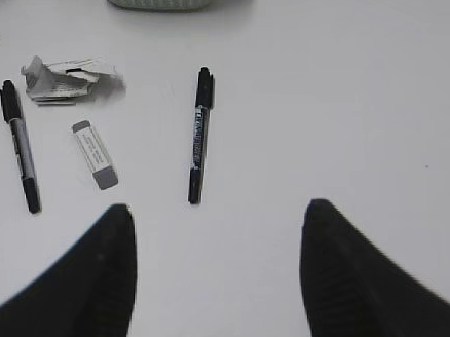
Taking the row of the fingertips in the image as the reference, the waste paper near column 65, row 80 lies above it.
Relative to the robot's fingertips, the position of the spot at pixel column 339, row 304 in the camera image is lower.
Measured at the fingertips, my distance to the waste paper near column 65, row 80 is 35.9 centimeters.
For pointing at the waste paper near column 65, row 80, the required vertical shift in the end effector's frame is down.
